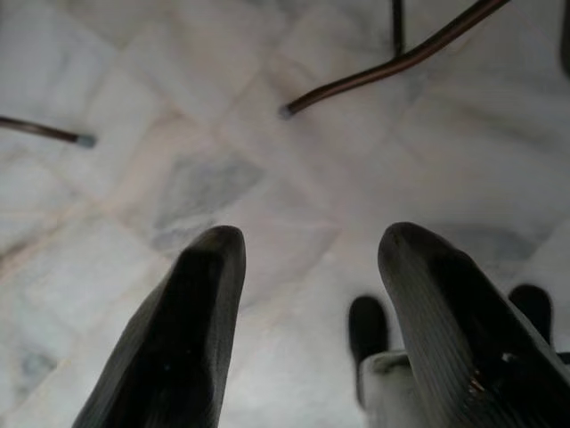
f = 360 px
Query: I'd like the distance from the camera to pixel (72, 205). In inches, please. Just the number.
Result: 30.6
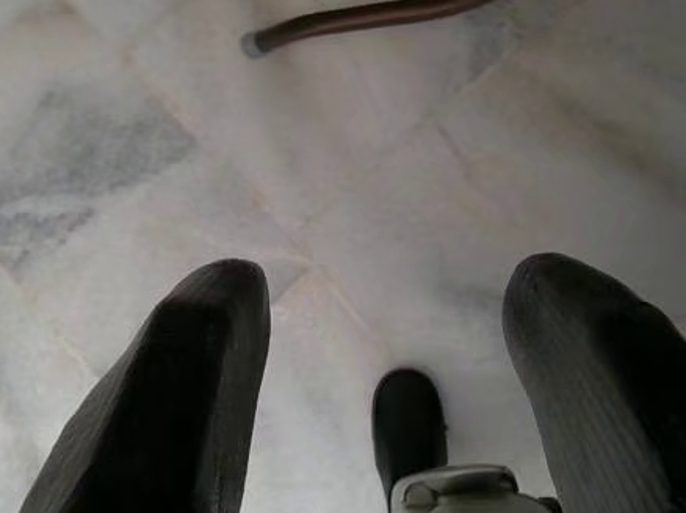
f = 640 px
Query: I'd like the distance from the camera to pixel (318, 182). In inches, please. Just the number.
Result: 26.8
